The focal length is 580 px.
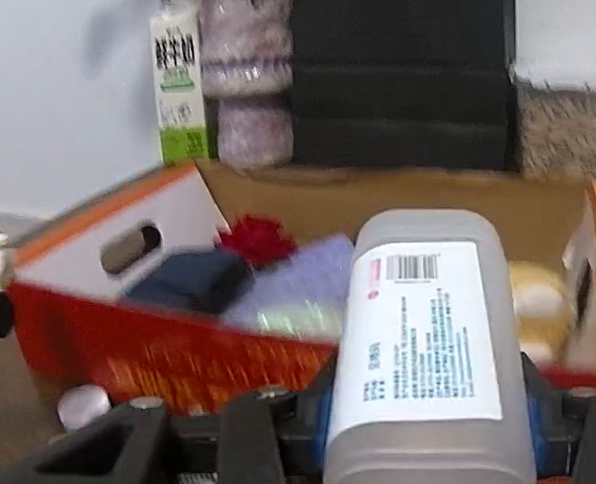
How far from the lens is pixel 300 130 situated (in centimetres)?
70.9

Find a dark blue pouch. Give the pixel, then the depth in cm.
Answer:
[190, 282], 37.7 cm

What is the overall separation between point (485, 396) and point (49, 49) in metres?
1.13

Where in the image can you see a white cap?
(85,405)

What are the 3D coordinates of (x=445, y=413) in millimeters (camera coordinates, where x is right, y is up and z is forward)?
(21, -26, 82)

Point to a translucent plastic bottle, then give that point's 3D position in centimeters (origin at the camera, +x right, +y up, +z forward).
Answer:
(429, 352), at (2.1, -1.8, 9.4)

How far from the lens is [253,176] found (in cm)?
49.1

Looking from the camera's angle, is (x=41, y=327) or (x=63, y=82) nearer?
(x=41, y=327)

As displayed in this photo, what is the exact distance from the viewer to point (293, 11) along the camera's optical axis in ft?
2.18

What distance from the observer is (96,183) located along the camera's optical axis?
3.517 ft

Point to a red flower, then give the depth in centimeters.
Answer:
(260, 238), 45.1 centimeters

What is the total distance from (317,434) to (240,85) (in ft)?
2.17

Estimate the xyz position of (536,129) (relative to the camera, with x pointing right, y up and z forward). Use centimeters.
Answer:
(25.6, 12.4, 58.8)

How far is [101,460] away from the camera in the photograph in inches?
3.35

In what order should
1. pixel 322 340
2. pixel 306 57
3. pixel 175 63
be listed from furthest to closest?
1. pixel 175 63
2. pixel 306 57
3. pixel 322 340

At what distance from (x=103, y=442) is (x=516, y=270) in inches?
10.19

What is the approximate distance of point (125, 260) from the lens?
1.360 feet

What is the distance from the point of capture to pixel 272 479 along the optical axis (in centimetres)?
7.3

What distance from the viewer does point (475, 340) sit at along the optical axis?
0.10 metres

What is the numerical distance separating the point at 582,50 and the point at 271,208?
0.44 meters

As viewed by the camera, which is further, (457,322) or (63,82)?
(63,82)
